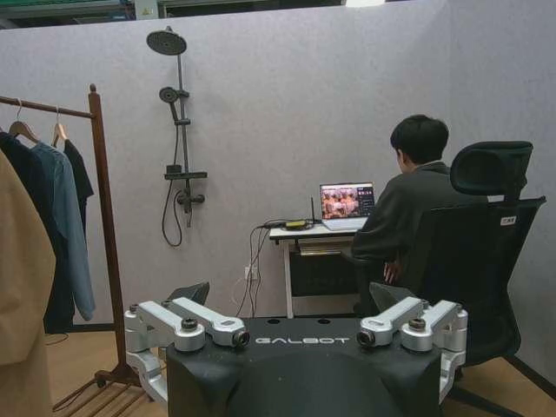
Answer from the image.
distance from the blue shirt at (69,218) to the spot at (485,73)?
The distance is about 2.12 m.
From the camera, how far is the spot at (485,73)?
The spot at (485,73) sits about 1.83 m away.
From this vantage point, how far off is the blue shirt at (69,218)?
Around 1.16 m.
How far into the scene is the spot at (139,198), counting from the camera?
I'd estimate 2.35 m.
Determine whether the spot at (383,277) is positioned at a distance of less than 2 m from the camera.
Yes
